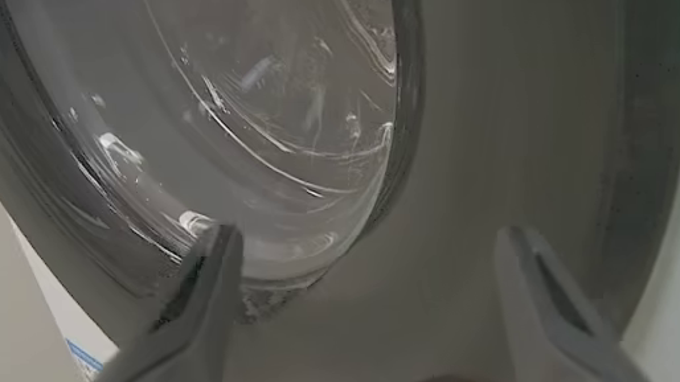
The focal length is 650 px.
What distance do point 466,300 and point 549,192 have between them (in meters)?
0.049

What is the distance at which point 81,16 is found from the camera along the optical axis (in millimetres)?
369

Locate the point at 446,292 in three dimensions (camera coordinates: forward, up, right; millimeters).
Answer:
(201, -31, 31)

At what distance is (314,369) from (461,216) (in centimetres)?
11.6

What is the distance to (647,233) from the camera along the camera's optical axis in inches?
6.40

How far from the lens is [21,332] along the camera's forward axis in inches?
31.30

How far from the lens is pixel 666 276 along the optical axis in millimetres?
189

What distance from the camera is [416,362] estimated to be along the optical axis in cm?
22.3

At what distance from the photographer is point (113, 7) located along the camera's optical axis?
36.1 centimetres

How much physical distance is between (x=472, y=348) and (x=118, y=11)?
0.904 feet

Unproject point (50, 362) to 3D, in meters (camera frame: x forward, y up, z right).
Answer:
(0.747, -0.194, -0.331)

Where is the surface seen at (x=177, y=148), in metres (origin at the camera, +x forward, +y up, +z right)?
(0.372, 0.024, -0.095)

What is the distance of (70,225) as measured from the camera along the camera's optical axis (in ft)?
1.302

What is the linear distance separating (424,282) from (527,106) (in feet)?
0.238

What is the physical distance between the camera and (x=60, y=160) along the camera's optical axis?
39.3 cm

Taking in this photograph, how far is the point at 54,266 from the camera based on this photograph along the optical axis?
419 mm

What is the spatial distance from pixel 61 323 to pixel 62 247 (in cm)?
22.3

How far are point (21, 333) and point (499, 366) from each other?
0.742m
